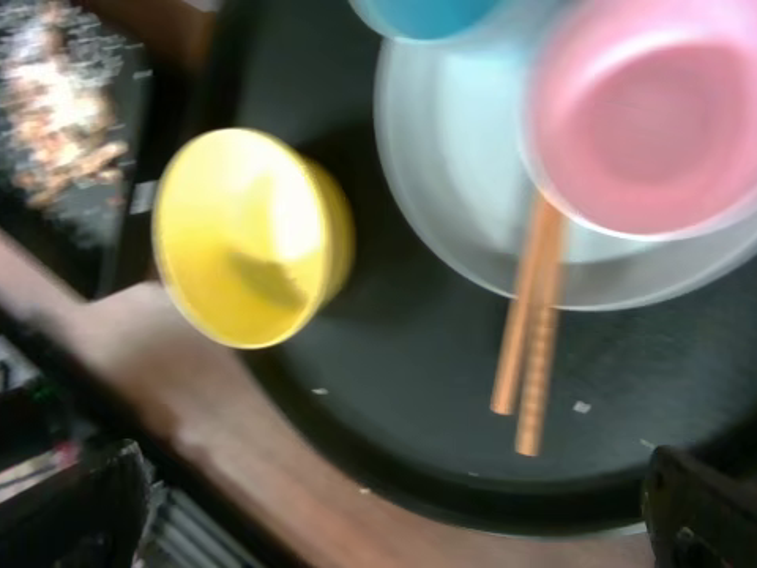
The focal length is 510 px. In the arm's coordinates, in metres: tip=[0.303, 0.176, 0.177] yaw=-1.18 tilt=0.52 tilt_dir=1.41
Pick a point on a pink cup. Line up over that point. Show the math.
Pink cup: pixel (674, 95)
Spot straight below the gripper: (539, 310)
Error right in the image ≈ 0.047 m
Error up in the image ≈ 0.094 m
Image right, in the arm's axes = (cos(yaw), sin(yaw)) = (cos(-1.18), sin(-1.18)) = (0.381, -0.925)
Image up, in the arm's axes = (-sin(yaw), cos(yaw)) = (0.925, 0.381)
Move = error right * image right + error up * image up = 0.047 * (0.381, -0.925) + 0.094 * (0.925, 0.381) = (0.105, -0.008) m
Target = tip + move = (0.303, 0.176) + (0.105, -0.008) = (0.408, 0.168) m
Distance to move = sqrt(0.105^2 + (-0.008)^2) = 0.105 m
Lined up already (within 0.02 m)? 0.105 >= 0.02, so no
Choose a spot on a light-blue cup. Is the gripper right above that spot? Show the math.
Light-blue cup: pixel (461, 24)
Spot straight below the gripper: (539, 310)
Error right in the image ≈ -0.019 m
Error up in the image ≈ 0.107 m
Image right, in the arm's axes = (cos(yaw), sin(yaw)) = (cos(-1.18), sin(-1.18)) = (0.381, -0.925)
Image up, in the arm's axes = (-sin(yaw), cos(yaw)) = (0.925, 0.381)
Move = error right * image right + error up * image up = -0.019 * (0.381, -0.925) + 0.107 * (0.925, 0.381) = (0.092, 0.058) m
Target = tip + move = (0.303, 0.176) + (0.092, 0.058) = (0.395, 0.234) m
Distance to move = sqrt(0.092^2 + 0.058^2) = 0.109 m
Lined up (within 0.02 m)? 0.109 >= 0.02, so no
